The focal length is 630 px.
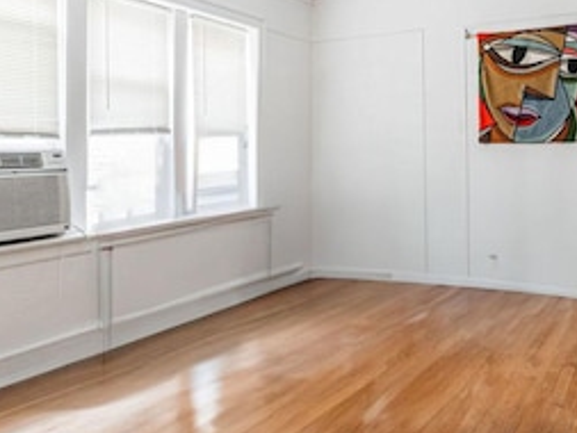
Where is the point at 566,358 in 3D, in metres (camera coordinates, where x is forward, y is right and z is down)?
(3.74, 1.58, 0.79)

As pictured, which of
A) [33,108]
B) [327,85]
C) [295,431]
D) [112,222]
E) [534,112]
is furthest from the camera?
[327,85]

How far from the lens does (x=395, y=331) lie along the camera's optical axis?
14.1ft

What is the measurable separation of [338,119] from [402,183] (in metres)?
0.87

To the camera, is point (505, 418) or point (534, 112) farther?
point (534, 112)

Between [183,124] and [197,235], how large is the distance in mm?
838

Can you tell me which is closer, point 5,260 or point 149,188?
point 5,260

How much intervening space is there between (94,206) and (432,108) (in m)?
3.11

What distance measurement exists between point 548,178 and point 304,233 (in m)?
2.21

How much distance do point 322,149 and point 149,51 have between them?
2.29m

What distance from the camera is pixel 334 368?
3600 mm

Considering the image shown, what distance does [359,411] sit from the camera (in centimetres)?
304

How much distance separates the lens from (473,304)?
497 cm

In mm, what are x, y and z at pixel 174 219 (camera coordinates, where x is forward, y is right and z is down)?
(4449, -817, 6)

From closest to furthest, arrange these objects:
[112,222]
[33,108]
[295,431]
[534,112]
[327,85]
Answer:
[295,431] < [33,108] < [112,222] < [534,112] < [327,85]

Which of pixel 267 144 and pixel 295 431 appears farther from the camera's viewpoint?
pixel 267 144

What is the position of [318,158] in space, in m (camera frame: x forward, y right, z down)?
(6.10, 0.28, -0.59)

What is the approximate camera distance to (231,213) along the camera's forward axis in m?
4.96

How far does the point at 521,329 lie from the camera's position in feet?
14.2

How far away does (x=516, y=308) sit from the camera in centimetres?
483

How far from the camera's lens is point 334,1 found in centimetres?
586

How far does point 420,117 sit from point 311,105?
1091 mm

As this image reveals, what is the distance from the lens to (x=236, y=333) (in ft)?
14.1
